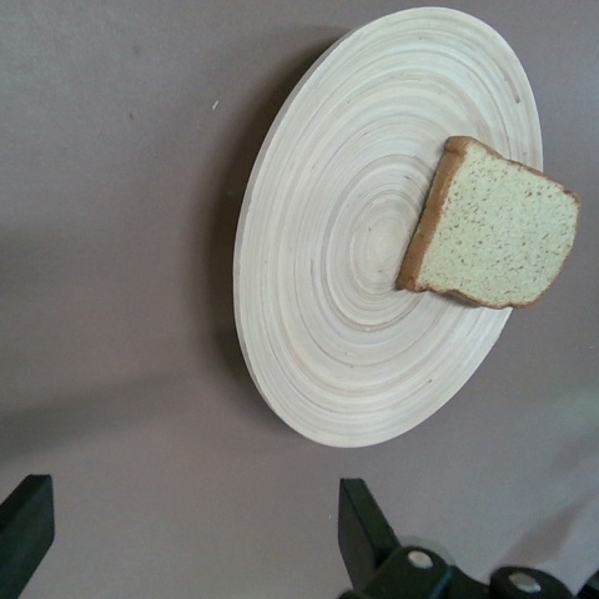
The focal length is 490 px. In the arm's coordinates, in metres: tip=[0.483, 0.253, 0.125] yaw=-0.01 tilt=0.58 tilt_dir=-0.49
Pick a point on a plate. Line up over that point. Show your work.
Plate: at (326, 311)
Where the gripper would land: (91, 348)
Offset right in the picture ≈ 0.161 m
Offset up in the picture ≈ -0.006 m, ignoring height (the point only appears above the landing spot because of the viewpoint)
Picture right, in the arm's axes = (cos(yaw), sin(yaw)) = (cos(-0.01), sin(-0.01)) = (1.000, -0.010)
Picture up, in the arm's axes = (-sin(yaw), cos(yaw)) = (0.010, 1.000)
Move = offset right × picture right + offset up × picture up = 0.161 × (1.000, -0.010) + (-0.006) × (0.010, 1.000) = (0.161, -0.008) m
Target = tip + move = (0.483, 0.253) + (0.161, -0.008) = (0.644, 0.245) m
Distance to move = √(0.161² + (-0.008)²) = 0.161 m
Lined up before moving (within 0.02 m)? 0.161 ≥ 0.02, so no
